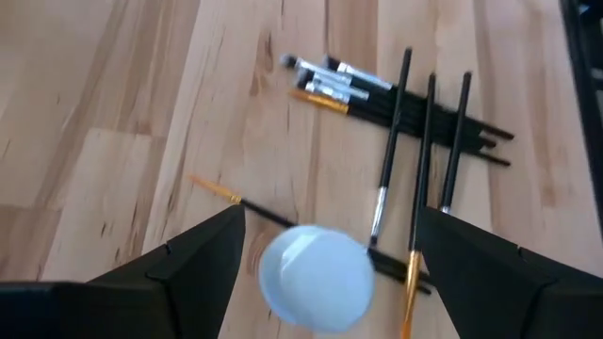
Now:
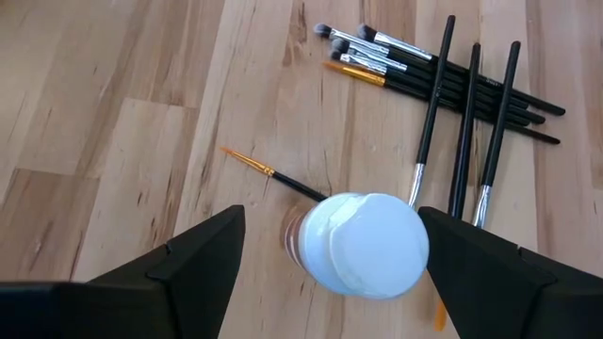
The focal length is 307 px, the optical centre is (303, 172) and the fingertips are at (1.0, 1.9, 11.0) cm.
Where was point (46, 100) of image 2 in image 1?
[5, 131]
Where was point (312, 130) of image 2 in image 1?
[279, 157]
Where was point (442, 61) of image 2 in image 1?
[401, 90]
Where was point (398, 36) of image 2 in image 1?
[360, 67]
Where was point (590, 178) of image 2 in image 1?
[539, 197]
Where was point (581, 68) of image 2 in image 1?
[526, 96]
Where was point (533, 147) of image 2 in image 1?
[487, 169]
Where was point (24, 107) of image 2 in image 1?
out of view
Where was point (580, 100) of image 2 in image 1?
[527, 125]
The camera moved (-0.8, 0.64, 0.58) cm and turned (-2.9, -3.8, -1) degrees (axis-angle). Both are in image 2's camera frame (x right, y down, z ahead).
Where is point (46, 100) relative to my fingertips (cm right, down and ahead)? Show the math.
Same point in image 1: (5, 131)
Lens distortion: small
Corrected for the turn = (5, 131) rotated by (2.9, 3.8, 1) degrees = (41, 113)
Parallax in y = 113 − 100 = 13 px
Pixels from centre = 113 − 172 = -59 px
Depth = (focal length × move down − pixels from centre × move ahead) / parallax = (307 × 0.64 − (-59) × 0.58) / 13 = (196.48 − (-34.22)) / 13 = 230.7 / 13 = 17.7 cm
Right of the camera ≈ -15.1 cm
Down from the camera ≈ -4.2 cm
Offset = (right, down, depth) − fingertips = (-15.1, -4.2, 17.7) − (1.0, 1.9, 11.0) = (-16.1, -6.1, 6.7) cm
Would closing now pinch that exact spot? no
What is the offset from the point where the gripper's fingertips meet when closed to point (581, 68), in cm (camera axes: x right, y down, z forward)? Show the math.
Same point in image 1: (526, 96)
Lens distortion: small
Corrected for the turn = (526, 96) rotated by (2.9, 3.8, 1) degrees = (564, 79)
Parallax in x = 564 − 581 = -17 px
Pixels from centre = 564 − 303 = 261 px
Depth = (focal length × move right − pixels from centre × move ahead) / parallax = (307 × (-0.8) − 261 × 0.58) / (-17) = (-245.6 − 151.38) / (-17) = -396.98 / (-17) = 23.4 cm
Right of the camera ≈ 21.5 cm
Down from the camera ≈ -8.0 cm
Offset = (right, down, depth) − fingertips = (21.5, -8.0, 23.4) − (1.0, 1.9, 11.0) = (20.5, -9.9, 12.4) cm
Would closing now pinch that exact spot? no
